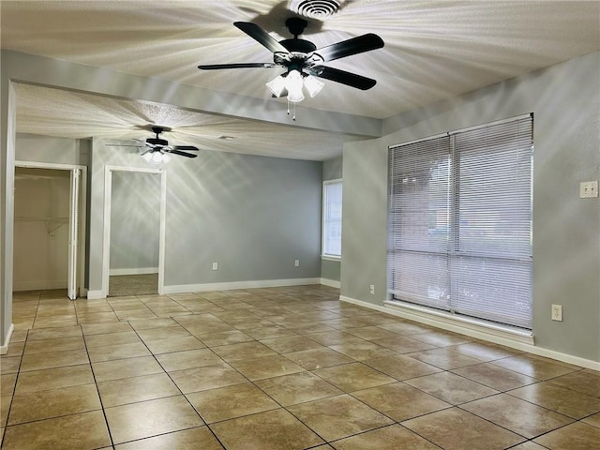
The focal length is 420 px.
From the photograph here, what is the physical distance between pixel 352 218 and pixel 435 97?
215 cm

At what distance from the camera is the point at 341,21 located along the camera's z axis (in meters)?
2.81

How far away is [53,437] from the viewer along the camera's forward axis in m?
2.17

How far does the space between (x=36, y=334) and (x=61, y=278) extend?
3566 mm

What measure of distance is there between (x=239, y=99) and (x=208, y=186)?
121 inches

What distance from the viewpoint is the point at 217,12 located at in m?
2.72

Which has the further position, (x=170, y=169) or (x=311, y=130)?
(x=170, y=169)

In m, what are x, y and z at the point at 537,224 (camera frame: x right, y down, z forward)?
(2.10, 0.00, 3.69)

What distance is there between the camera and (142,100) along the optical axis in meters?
3.99

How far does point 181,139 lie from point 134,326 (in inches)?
120

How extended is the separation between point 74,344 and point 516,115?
465cm

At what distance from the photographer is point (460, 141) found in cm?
447

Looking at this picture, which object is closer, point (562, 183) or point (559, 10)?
point (559, 10)

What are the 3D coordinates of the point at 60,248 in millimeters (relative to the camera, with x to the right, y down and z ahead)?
(-4282, 427, 7480)

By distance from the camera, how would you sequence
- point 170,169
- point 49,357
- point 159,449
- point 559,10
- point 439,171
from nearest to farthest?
point 159,449 < point 559,10 < point 49,357 < point 439,171 < point 170,169

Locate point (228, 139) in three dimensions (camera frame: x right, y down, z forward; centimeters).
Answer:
(-109, -130, 635)

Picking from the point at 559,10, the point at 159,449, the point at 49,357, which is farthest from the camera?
the point at 49,357

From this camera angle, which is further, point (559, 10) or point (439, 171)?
point (439, 171)

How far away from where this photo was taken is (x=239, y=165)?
7.61 metres

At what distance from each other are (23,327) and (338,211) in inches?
210

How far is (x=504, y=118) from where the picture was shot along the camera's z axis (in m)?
4.00

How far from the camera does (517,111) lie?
388cm

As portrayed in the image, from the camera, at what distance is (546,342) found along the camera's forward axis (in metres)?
3.63
